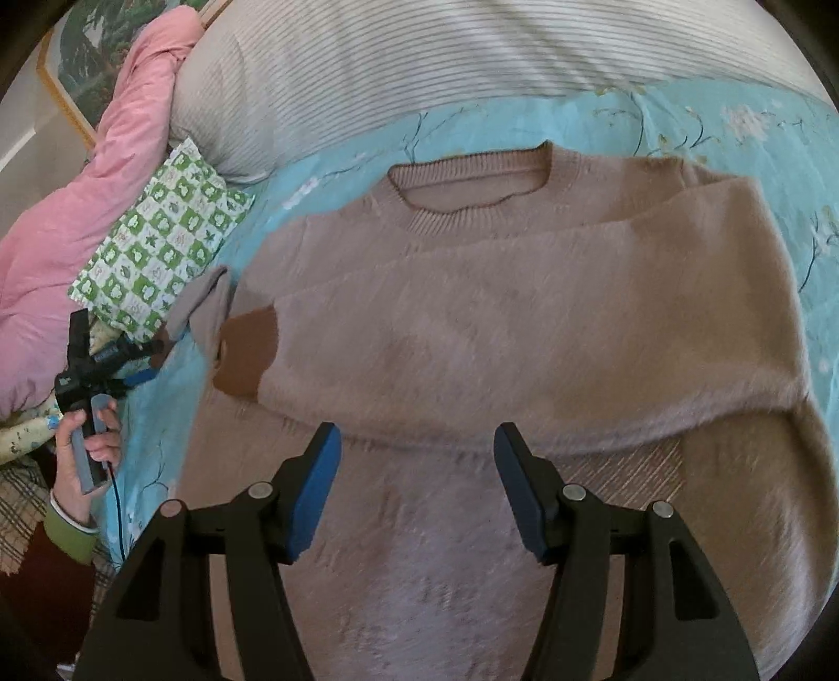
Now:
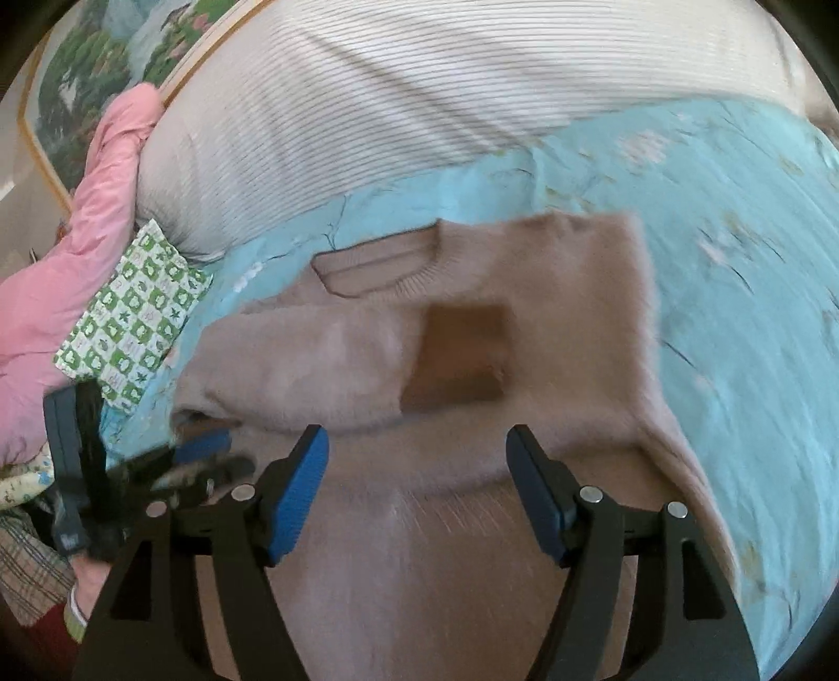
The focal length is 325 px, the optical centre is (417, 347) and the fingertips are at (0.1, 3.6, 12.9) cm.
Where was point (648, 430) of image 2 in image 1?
[799, 398]
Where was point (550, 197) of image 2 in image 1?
[663, 145]
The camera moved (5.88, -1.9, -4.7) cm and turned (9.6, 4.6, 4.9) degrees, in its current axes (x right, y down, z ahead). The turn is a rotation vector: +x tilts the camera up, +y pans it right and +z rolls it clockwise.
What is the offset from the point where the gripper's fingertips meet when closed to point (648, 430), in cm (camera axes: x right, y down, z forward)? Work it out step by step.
Match in image 1: (799, 398)
Lens distortion: too large to triangulate
Estimated depth ≈ 11.5 cm
Right of the camera ≈ 10.4 cm
Down from the camera ≈ 3.8 cm
Offset = (right, down, depth) - fingertips = (10.4, 3.8, 11.5) - (0.1, 3.6, 12.9) = (10.3, 0.2, -1.4) cm
If I closed now, would that point be between the fingertips? no
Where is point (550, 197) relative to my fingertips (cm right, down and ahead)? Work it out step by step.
Match in image 1: (663, 145)
Lens distortion: too large to triangulate
Estimated depth ≈ 27.6 cm
Right of the camera ≈ 13.2 cm
Down from the camera ≈ -14.7 cm
Offset = (right, down, depth) - fingertips = (13.2, -14.7, 27.6) - (0.1, 3.6, 12.9) = (13.1, -18.3, 14.7) cm
If I closed now, would that point be between the fingertips? no
